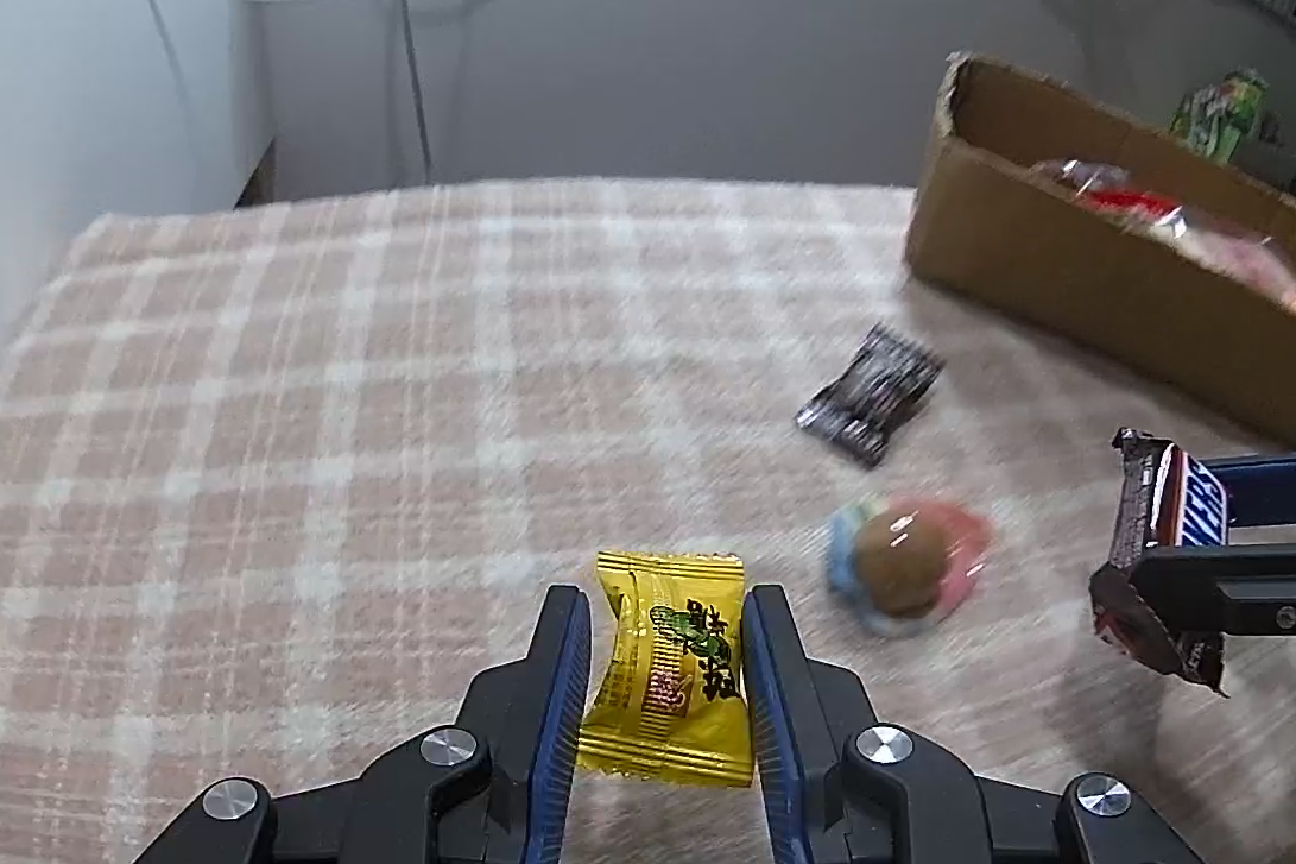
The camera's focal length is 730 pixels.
1. Swinging the camera left or right: which one points it more at the round sweet?
right
2. Which side of the yellow candy seen at (669, 710), right or left from the camera's view, is nearer to the dark packet seen at (880, 388) for a hand to reach in?
right
3. Which piece, left or right, would the yellow candy seen at (669, 710) land in if the picture were sliced top to bottom at a point between the dark packet seen at (880, 388) and the yellow candy seen at (669, 710)?
left
4. If the photo is cropped starting at the lower edge, would the round sweet be removed before the dark packet seen at (880, 388)?
yes
5. If someone blew on the round sweet from the side facing away from the middle of the photo, which way would it drift in the image, left or right?
left
